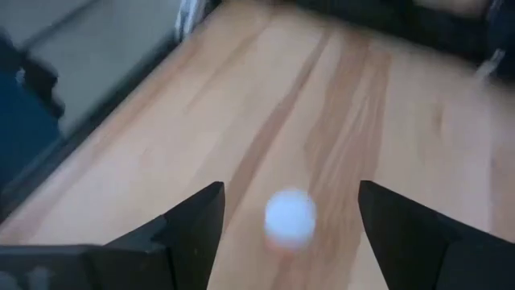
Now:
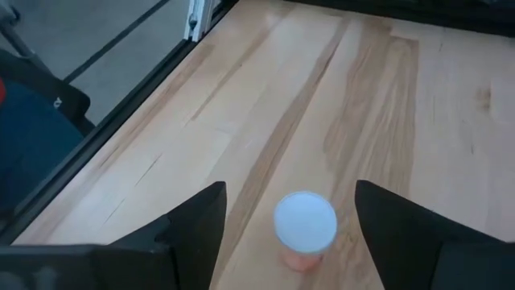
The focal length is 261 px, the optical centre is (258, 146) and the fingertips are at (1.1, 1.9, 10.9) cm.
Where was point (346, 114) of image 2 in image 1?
[325, 120]
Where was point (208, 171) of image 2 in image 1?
[197, 167]
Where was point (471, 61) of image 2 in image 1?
[430, 83]
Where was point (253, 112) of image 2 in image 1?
[241, 112]
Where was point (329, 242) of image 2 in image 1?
[310, 237]
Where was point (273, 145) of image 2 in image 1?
[259, 145]
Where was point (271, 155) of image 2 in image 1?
[256, 154]
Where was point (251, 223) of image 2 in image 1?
[238, 217]
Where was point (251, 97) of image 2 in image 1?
[239, 97]
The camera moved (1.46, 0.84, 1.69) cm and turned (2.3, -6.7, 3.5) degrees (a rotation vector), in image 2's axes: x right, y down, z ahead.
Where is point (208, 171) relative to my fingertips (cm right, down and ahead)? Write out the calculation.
Same point in image 1: (197, 167)
Lens distortion: small
Corrected for the turn = (197, 167) rotated by (-2.3, 6.7, -3.5) degrees = (230, 180)
Shift in x = 230 - 208 = 22 px
Pixels from centre = 230 - 258 = -28 px
Depth = (focal length * move right - pixels from centre * move ahead) / shift = (261 * 1.46 - (-28) * 1.69) / 22 = (381.06 - (-47.32)) / 22 = 428.38 / 22 = 19.5 cm
Right of the camera = (x - centre x) * depth / focal length = (208 - 258) * 19.5 / 261 = -3.7 cm
Down from the camera = (y - centre y) * depth / focal length = (171 - 146) * 19.5 / 261 = 1.9 cm
From the fingertips = (right, down, depth) - fingertips = (-3.7, 1.9, 19.5) - (1.1, 1.9, 10.9) = (-4.8, 0.0, 8.6) cm
Between the fingers? no
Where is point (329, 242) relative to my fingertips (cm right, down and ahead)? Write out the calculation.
Same point in image 1: (310, 237)
Lens distortion: small
Corrected for the turn = (310, 237) rotated by (-2.3, 6.7, -3.5) degrees = (350, 248)
Shift in x = 350 - 329 = 21 px
Pixels from centre = 350 - 258 = 92 px
Depth = (focal length * move right - pixels from centre * move ahead) / shift = (261 * 1.46 - 92 * 1.69) / 21 = (381.06 - 155.48) / 21 = 225.58 / 21 = 10.7 cm
Right of the camera = (x - centre x) * depth / focal length = (329 - 258) * 10.7 / 261 = 2.9 cm
Down from the camera = (y - centre y) * depth / focal length = (242 - 146) * 10.7 / 261 = 3.9 cm
From the fingertips = (right, down, depth) - fingertips = (2.9, 3.9, 10.7) - (1.1, 1.9, 10.9) = (1.8, 2.0, -0.2) cm
Between the fingers? no
